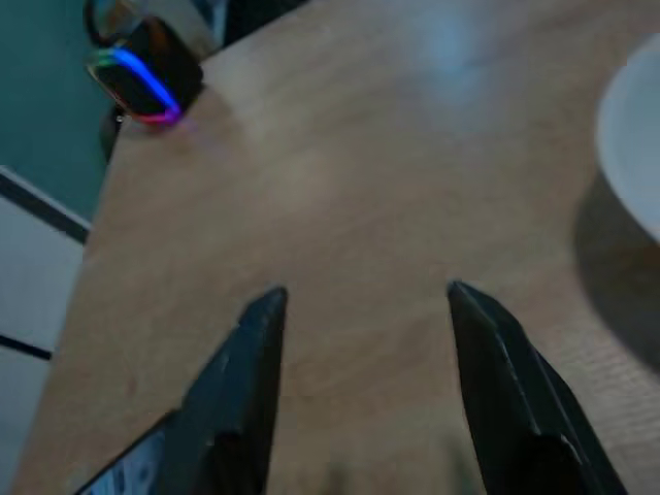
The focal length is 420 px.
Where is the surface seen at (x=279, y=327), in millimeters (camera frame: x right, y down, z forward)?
(-13, 18, 100)

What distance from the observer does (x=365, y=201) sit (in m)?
0.265

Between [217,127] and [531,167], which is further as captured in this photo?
[217,127]

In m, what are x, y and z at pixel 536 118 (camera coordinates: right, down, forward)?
(0.113, -0.074, 0.240)

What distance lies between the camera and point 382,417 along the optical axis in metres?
0.188

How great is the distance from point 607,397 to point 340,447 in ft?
0.353

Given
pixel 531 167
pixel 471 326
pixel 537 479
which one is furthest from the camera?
pixel 531 167

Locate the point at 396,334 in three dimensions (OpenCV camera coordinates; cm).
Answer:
(2.9, 4.2, 20.6)

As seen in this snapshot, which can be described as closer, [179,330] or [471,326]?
[471,326]

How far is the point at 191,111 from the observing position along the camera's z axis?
17.84 inches

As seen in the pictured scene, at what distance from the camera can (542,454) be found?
6.5 centimetres

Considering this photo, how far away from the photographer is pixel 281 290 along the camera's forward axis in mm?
107

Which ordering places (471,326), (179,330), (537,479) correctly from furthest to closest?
(179,330) > (471,326) > (537,479)

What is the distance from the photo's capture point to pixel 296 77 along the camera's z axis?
0.394 m

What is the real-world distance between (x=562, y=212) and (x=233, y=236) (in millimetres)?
210

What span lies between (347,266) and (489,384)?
0.542ft

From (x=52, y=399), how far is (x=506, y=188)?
1.071ft

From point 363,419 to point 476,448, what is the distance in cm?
11.3

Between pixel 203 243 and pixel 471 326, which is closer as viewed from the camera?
pixel 471 326

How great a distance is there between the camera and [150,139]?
46.3cm

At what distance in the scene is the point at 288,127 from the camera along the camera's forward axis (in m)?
0.354

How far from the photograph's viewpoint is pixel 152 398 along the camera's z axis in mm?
257

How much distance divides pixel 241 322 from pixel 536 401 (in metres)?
0.057
